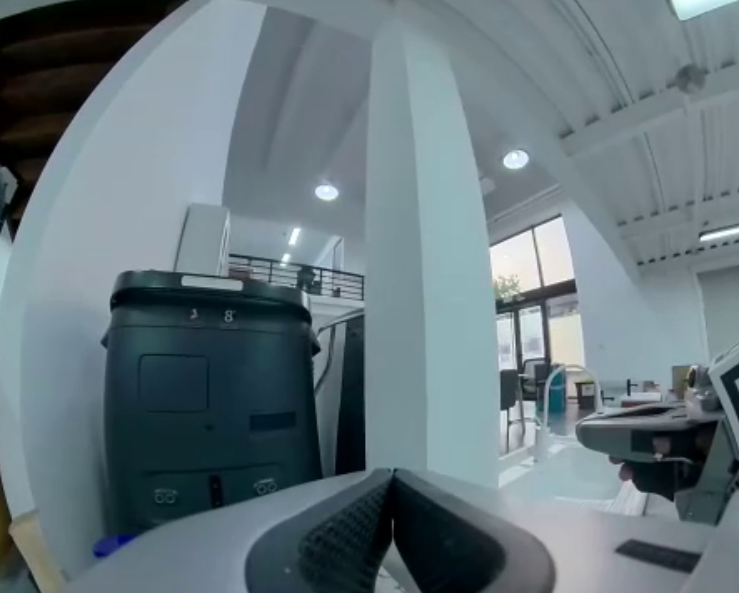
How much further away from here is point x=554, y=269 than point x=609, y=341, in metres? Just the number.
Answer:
1.27
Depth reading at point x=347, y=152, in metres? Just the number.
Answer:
4.35
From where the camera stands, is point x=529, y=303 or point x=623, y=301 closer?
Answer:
point x=623, y=301
